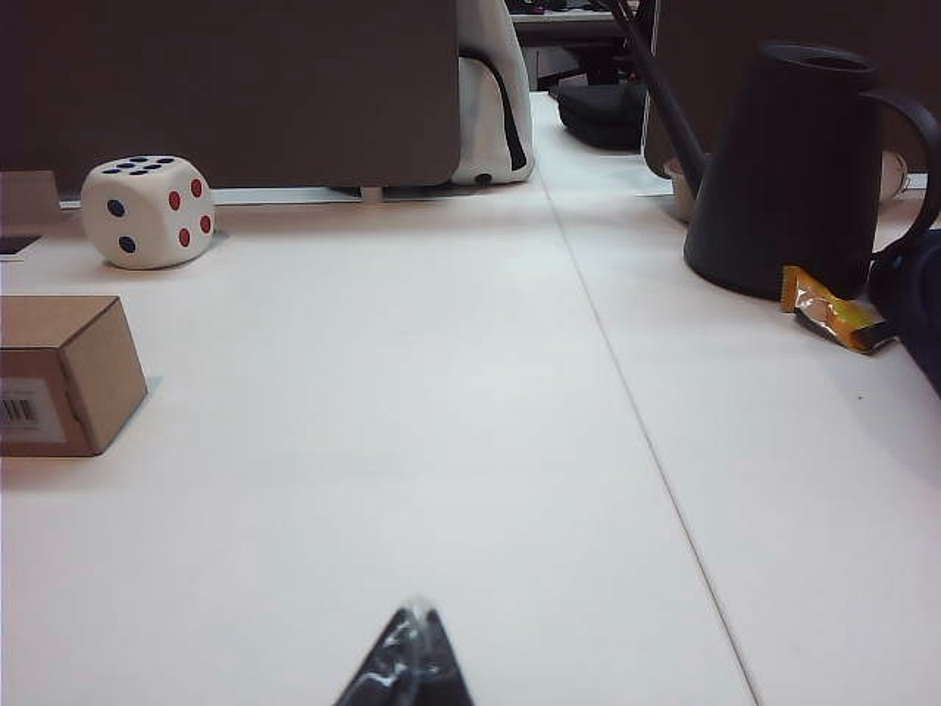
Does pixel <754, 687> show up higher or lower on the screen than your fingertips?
lower
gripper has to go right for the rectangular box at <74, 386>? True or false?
false
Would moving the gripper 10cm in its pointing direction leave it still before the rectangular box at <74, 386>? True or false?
true
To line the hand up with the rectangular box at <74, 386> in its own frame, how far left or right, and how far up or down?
20.3cm left, 11.4cm down
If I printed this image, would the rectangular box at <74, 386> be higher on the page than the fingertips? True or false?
true
